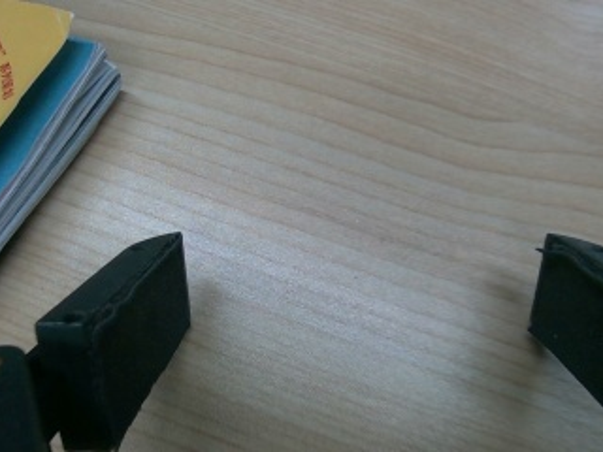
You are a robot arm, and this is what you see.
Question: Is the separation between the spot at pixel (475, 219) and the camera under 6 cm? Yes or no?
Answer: No

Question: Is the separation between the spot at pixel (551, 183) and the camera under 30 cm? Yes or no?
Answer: Yes

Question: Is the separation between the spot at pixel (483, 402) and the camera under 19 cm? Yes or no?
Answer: Yes

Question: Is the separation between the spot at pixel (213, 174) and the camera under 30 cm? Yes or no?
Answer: Yes

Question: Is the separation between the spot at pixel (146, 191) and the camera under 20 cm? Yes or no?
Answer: Yes

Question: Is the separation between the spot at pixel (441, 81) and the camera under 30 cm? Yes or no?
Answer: Yes

